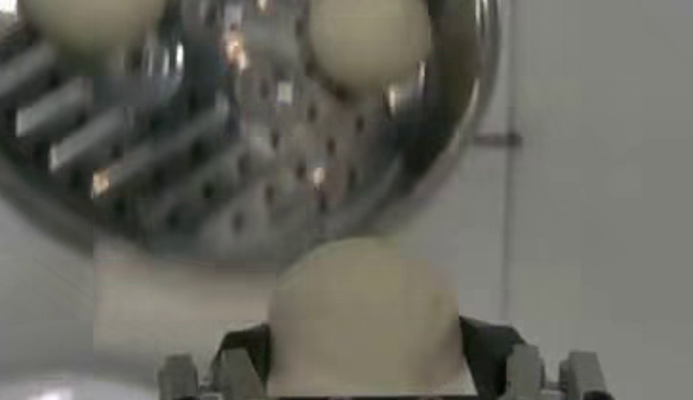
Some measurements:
Input: please estimate depth for point (450, 101)
Roughly is fine.
Output: 35cm
Input: Need depth of point (450, 27) from the camera. Roughly is fine.
Output: 36cm
Input: Estimate the distance between the camera and point (103, 109). Roughly is fine.
Output: 33cm
Input: Estimate the camera's range to point (463, 10). Roughly is fine.
Output: 35cm
Input: Quick one: depth of point (136, 360)? Roughly is fine.
Output: 45cm
Input: How far back from the lens is point (379, 166)? Roughly is fine.
Output: 38cm
